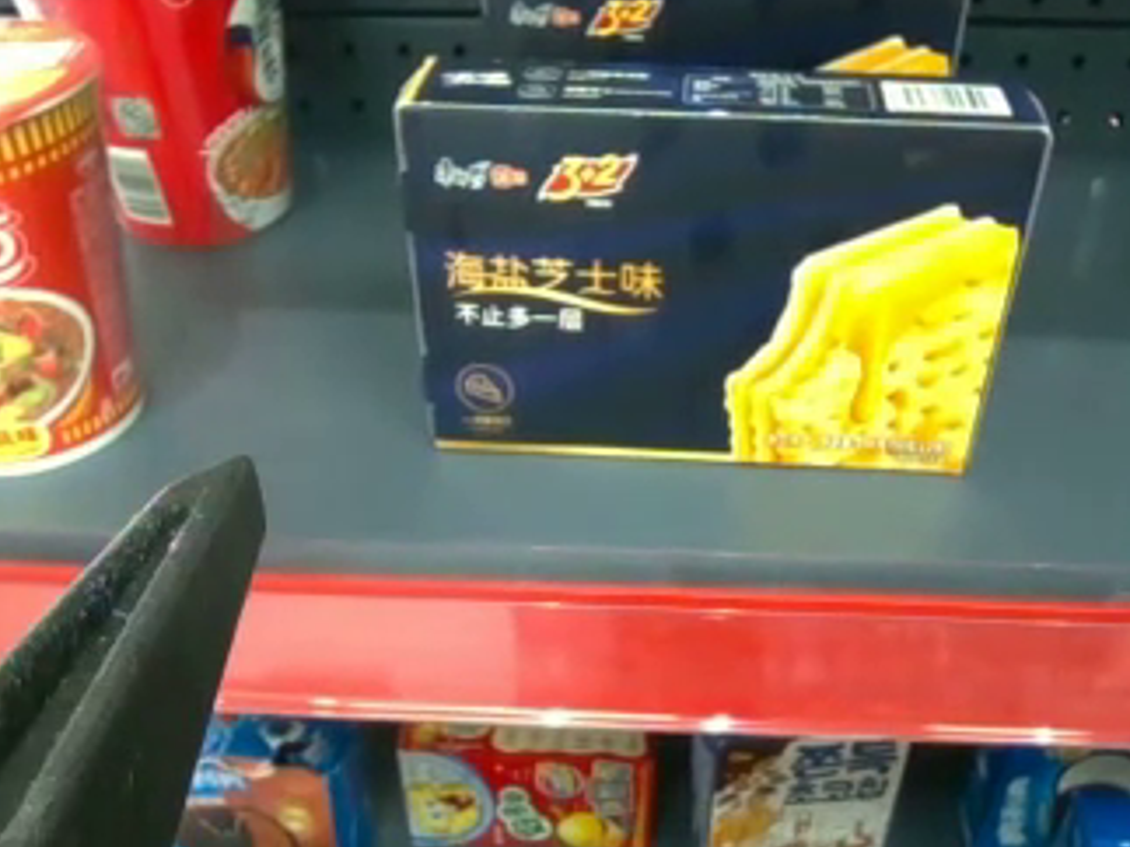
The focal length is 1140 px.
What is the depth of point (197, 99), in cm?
38.2
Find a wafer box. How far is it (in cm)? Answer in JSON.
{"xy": [722, 243], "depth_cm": 27.1}
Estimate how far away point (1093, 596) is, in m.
0.28
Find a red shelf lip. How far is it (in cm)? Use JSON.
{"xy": [372, 645], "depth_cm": 28.1}
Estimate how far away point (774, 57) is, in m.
0.35
